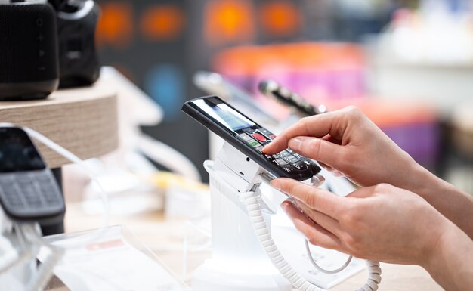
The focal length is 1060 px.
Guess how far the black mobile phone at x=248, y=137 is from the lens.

I'd say 83.9 centimetres.

